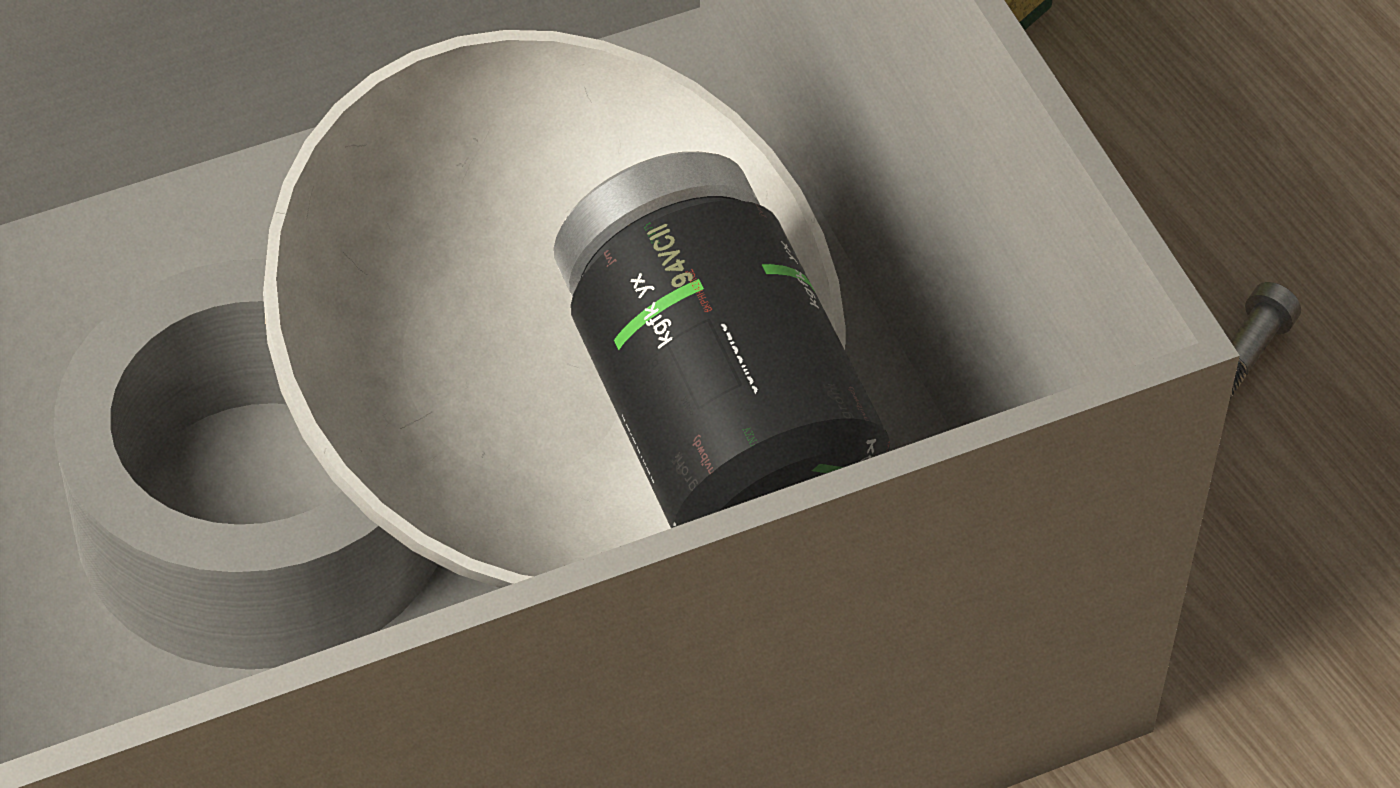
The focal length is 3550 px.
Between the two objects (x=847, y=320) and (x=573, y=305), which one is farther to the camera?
(x=847, y=320)

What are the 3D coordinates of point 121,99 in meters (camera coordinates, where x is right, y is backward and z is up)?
(-0.171, -1.050, 0.087)

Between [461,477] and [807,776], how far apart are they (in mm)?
128

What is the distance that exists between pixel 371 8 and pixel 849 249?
0.161 metres

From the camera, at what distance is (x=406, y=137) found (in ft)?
3.171

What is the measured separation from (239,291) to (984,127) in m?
0.218

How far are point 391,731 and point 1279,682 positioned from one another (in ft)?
0.953

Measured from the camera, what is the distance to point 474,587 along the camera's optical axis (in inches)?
39.18

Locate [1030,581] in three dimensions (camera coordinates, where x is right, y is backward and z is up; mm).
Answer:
(82, -880, -46)

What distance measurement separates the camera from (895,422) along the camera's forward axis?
103.2 cm

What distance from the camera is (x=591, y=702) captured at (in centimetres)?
83.6

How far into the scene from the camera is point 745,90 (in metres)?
1.108

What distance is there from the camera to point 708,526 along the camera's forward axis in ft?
2.644

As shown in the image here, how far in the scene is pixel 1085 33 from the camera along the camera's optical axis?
44.45 inches

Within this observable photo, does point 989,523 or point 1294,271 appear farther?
point 1294,271

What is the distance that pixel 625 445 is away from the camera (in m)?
0.977

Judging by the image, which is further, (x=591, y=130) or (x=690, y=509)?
(x=591, y=130)
